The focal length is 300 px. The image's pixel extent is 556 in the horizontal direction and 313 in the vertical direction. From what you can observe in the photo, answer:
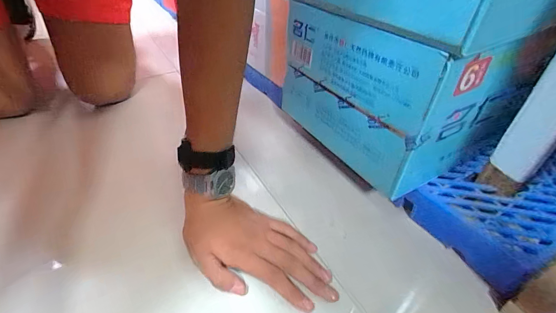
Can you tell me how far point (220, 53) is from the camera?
292 mm

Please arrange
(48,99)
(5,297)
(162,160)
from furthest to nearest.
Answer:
(48,99), (162,160), (5,297)

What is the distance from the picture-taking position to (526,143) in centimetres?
37.2

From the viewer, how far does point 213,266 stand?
0.31 meters

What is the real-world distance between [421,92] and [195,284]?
30.3 cm

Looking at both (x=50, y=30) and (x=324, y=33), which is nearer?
(x=324, y=33)

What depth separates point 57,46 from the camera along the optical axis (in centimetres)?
52.8

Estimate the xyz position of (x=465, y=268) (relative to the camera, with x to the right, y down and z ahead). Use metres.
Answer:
(0.208, 0.125, 0.353)

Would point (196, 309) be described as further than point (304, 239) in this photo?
No

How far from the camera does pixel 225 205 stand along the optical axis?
1.205 ft

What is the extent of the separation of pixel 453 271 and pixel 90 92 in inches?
25.60

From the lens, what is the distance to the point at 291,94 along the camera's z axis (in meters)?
0.46

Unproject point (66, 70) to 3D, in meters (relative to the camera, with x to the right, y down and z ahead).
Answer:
(-0.402, -0.164, 0.538)

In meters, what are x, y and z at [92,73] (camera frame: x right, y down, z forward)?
(-0.361, -0.162, 0.555)

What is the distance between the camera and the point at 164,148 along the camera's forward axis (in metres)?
0.51

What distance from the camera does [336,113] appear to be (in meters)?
0.38

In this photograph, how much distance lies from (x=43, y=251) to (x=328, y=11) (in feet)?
1.43

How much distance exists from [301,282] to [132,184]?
28.6 centimetres

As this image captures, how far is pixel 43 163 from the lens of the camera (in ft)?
1.50

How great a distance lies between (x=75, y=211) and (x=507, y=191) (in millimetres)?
540

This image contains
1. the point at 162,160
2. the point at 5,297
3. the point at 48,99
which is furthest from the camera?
the point at 48,99

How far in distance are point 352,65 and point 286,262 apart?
22.7 centimetres

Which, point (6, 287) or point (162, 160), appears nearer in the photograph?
point (6, 287)
